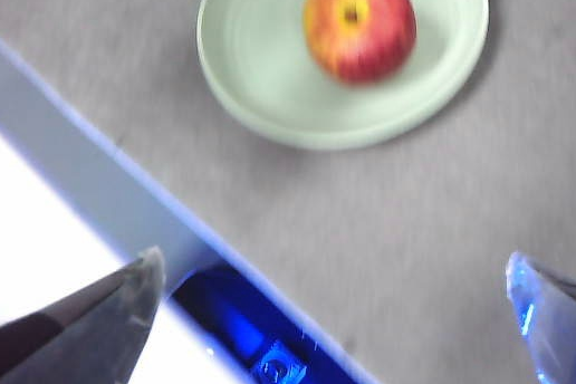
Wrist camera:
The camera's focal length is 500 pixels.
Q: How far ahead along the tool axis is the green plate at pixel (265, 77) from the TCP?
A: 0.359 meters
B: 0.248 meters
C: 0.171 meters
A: B
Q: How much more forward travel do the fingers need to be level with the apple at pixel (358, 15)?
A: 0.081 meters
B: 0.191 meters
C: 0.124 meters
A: B
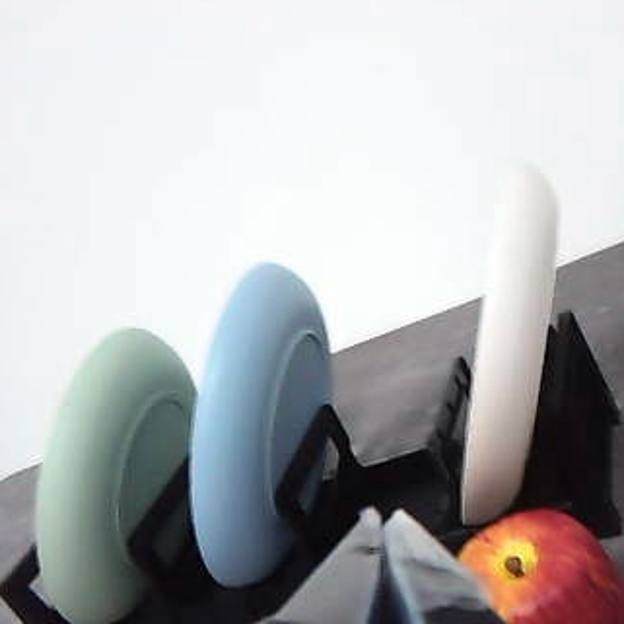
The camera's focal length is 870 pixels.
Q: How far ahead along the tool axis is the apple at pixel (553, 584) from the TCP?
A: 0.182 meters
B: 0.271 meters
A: A
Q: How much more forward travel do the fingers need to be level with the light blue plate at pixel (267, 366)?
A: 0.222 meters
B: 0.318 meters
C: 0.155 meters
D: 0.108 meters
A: B
